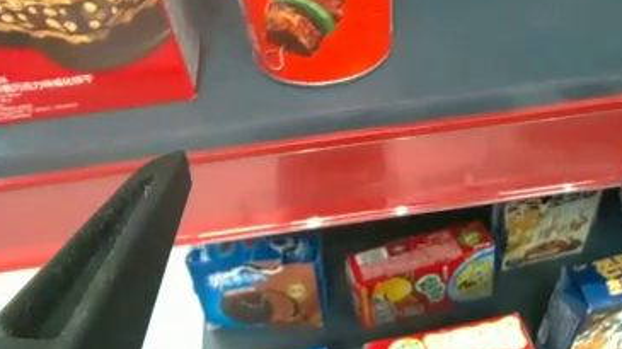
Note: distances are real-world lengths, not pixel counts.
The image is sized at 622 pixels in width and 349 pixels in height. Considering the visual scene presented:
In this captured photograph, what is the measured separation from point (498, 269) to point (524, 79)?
0.428 meters

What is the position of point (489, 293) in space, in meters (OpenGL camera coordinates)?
(0.199, -0.132, -0.595)

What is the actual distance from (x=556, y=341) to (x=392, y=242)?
184mm

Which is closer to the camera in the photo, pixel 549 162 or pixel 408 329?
pixel 549 162

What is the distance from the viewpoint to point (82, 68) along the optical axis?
0.749ft

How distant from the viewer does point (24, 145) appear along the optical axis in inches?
9.08

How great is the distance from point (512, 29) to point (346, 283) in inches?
16.30

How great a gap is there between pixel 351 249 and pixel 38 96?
432 millimetres

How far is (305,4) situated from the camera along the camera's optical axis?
0.221 meters

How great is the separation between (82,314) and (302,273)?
0.476 meters

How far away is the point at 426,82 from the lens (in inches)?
9.28

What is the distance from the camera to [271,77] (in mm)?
249

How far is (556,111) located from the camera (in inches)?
8.67

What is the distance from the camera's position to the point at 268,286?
56.6cm

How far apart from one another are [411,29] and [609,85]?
9.2 centimetres

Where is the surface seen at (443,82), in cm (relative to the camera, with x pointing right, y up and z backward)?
(5.7, 3.9, -23.4)

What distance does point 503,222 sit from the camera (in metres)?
0.564

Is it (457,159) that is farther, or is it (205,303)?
(205,303)

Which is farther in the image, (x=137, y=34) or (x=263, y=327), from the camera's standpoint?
(x=263, y=327)

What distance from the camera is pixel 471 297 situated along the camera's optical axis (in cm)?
59.4

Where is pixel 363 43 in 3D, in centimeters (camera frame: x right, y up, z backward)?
(2.3, 5.5, -23.6)
